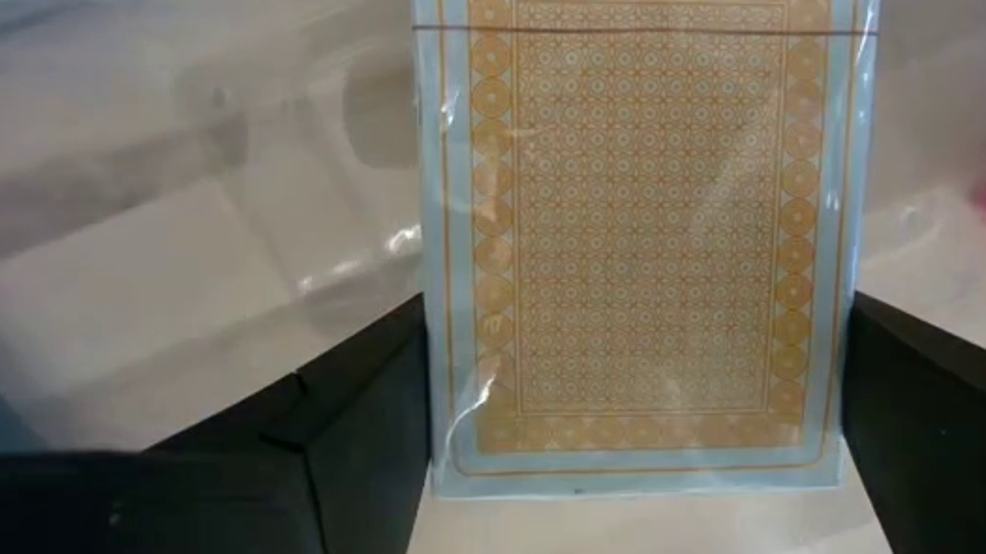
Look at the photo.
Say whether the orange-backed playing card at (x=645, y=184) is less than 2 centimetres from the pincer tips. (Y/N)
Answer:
N
